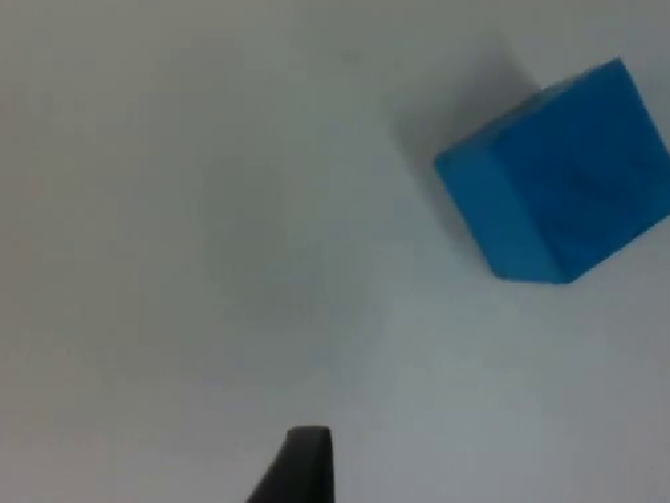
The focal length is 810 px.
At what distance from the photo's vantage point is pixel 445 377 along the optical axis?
274 mm

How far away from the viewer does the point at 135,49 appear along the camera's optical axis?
25.8cm

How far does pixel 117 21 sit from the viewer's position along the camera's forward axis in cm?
25.7

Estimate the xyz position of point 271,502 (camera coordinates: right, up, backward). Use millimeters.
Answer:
(-7, -28, -91)

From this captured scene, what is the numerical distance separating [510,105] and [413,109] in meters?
0.036

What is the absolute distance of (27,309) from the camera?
0.243m

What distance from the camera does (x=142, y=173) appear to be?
256 mm

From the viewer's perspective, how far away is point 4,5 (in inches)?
9.87

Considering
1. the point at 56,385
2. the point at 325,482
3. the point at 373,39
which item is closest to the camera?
the point at 325,482

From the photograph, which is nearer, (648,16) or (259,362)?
(259,362)

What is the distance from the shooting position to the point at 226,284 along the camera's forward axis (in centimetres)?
25.8

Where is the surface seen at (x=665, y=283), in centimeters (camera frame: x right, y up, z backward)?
(12.1, -1.2, -29.6)

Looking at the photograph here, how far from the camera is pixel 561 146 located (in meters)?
0.227

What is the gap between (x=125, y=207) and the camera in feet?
0.831

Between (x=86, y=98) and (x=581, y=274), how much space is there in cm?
15.7

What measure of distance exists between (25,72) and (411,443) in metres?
0.168

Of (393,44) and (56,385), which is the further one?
(393,44)

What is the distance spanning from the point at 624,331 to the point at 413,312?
0.264 feet

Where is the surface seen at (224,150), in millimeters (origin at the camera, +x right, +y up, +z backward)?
(-35, 32, -262)

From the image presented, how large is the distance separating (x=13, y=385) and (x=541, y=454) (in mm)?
173

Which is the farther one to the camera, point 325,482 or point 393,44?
point 393,44

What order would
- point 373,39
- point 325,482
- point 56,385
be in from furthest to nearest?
point 373,39, point 56,385, point 325,482

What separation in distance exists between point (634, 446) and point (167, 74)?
8.08 inches
